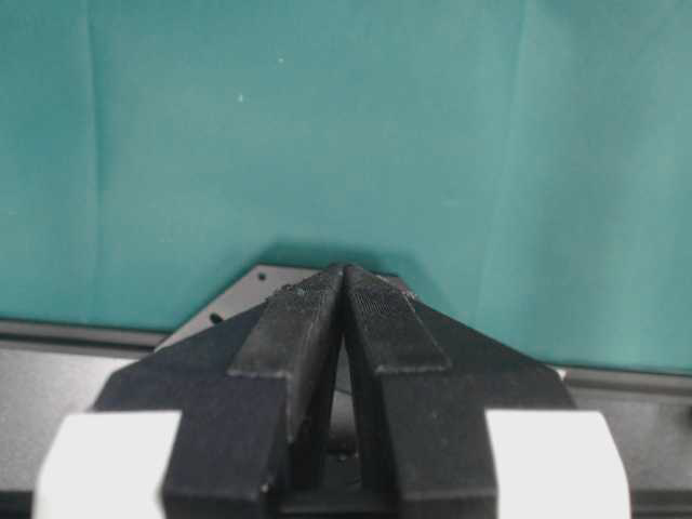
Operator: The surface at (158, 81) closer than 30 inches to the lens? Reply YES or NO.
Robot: YES.
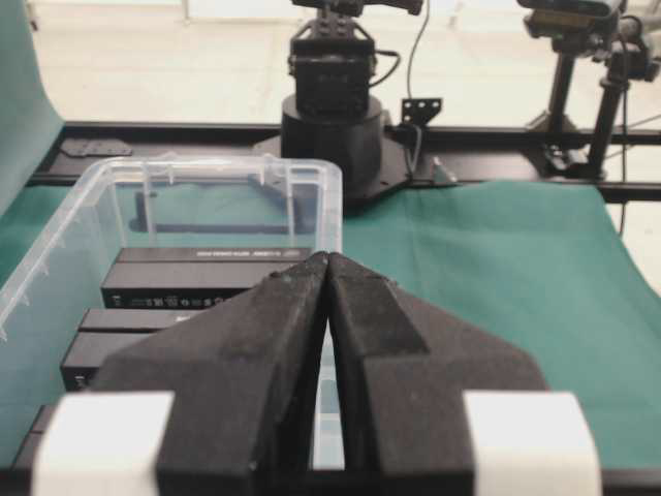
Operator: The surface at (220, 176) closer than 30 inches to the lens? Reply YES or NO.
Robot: YES.
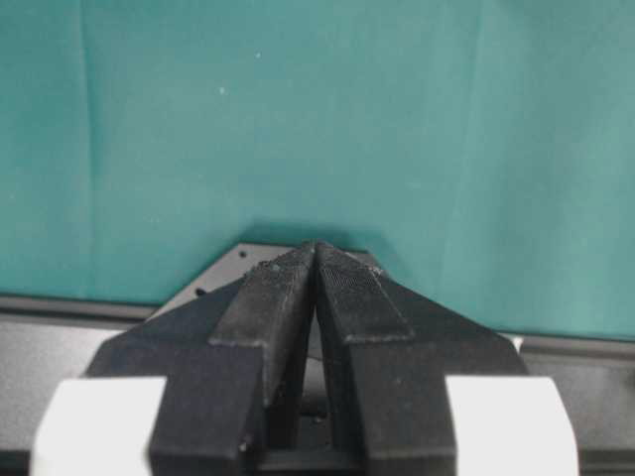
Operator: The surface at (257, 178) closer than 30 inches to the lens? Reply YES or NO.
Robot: YES.
